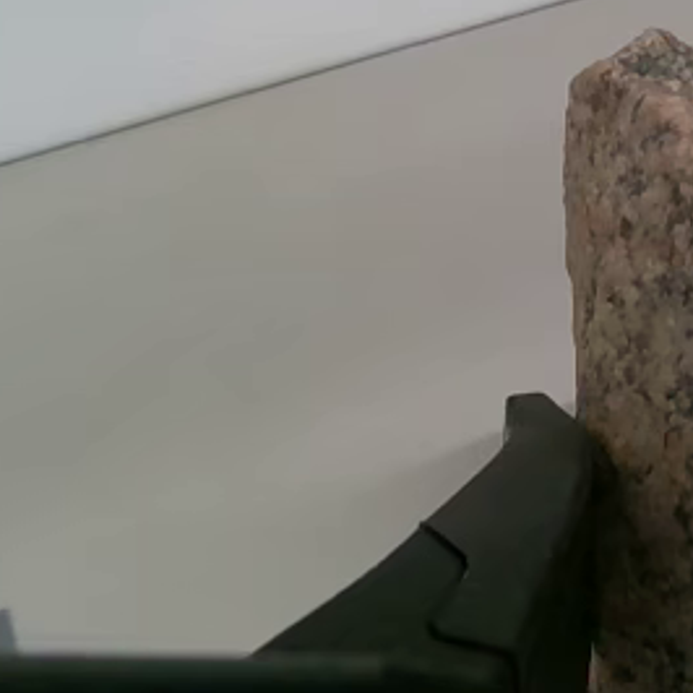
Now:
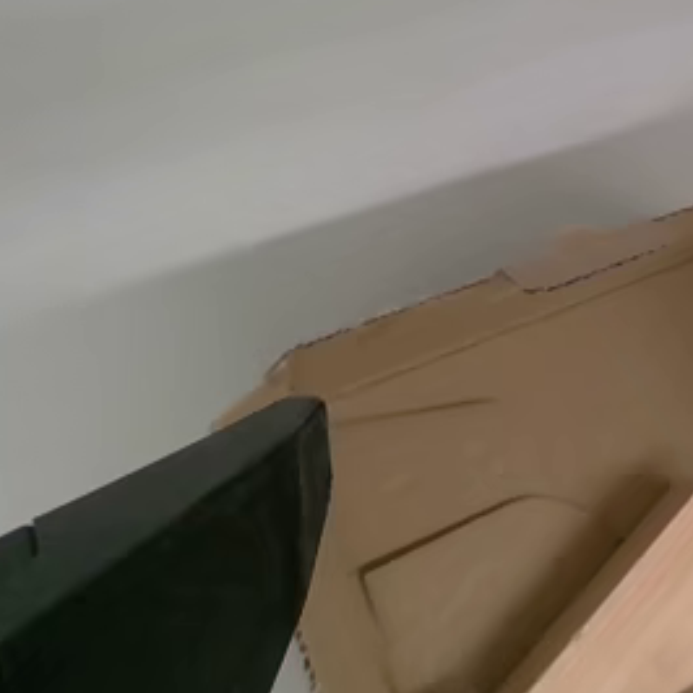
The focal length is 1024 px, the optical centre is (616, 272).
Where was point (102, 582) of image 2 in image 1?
on the gripper
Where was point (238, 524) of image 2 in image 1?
on the gripper
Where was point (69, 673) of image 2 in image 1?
on the gripper
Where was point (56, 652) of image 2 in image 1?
on the gripper
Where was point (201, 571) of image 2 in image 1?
on the gripper
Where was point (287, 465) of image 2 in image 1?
on the gripper
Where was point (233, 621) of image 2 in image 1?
on the gripper
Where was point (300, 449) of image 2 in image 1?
on the gripper
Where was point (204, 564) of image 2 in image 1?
on the gripper
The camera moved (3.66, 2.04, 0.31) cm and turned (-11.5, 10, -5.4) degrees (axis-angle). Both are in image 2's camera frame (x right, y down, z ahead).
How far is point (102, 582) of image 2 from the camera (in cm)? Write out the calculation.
Match in image 1: it moves with the camera, so can't triangulate
Depth ≈ 6.7 cm
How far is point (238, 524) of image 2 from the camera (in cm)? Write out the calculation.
Match in image 1: it moves with the camera, so can't triangulate
Depth ≈ 8.4 cm
